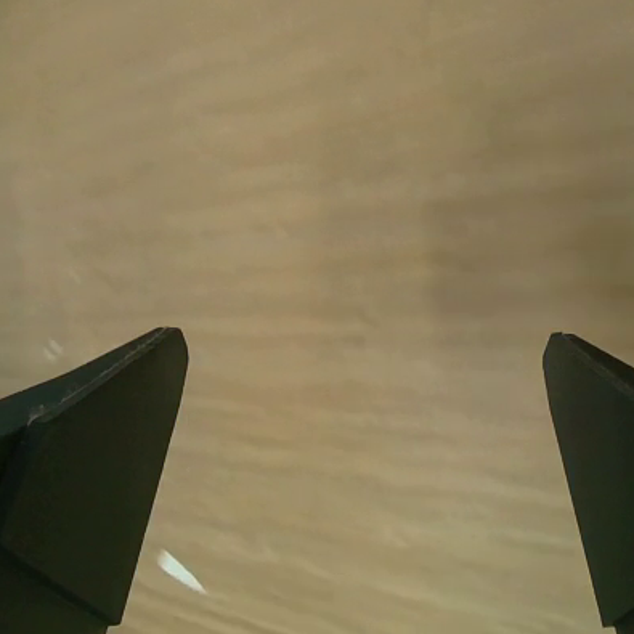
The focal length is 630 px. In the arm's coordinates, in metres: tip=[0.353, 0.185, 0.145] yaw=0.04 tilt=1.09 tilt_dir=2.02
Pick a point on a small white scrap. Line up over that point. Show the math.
Small white scrap: pixel (170, 565)
Where the gripper would land: (536, 342)
Gap right in the image ~ -0.218 m
Gap up in the image ~ -0.131 m
Image right, in the arm's axes = (cos(yaw), sin(yaw)) = (cos(0.04), sin(0.04)) = (0.999, 0.040)
Image up, in the arm's axes = (-sin(yaw), cos(yaw)) = (-0.040, 0.999)
Move = gap right * image right + gap up * image up = -0.218 * (0.999, 0.040) + (-0.131) * (-0.040, 0.999) = (-0.213, -0.140) m
Target = tip + move = (0.353, 0.185) + (-0.213, -0.140) = (0.140, 0.045) m
Distance to move = sqrt((-0.213)**2 + (-0.140)**2) = 0.255 m
Lined up to begin with (within 0.02 m)? 0.255 >= 0.02, so no
